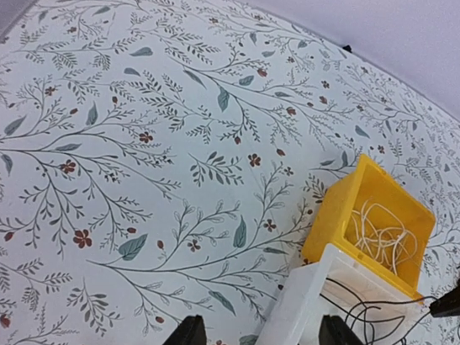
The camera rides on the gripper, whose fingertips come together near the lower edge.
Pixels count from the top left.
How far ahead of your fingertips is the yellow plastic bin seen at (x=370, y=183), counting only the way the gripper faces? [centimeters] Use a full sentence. Only counting the approach direction, the yellow plastic bin seen at (x=370, y=183) is forward of the fingertip plane by 22.4 cm.
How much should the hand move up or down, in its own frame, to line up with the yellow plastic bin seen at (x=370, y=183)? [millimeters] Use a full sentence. The up/down offset of the yellow plastic bin seen at (x=370, y=183) from the tool axis, in the gripper frame, is 49 mm down.
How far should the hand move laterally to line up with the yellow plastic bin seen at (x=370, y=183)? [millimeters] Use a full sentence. The horizontal offset in the image from the tool tip to the yellow plastic bin seen at (x=370, y=183) is 124 mm right.
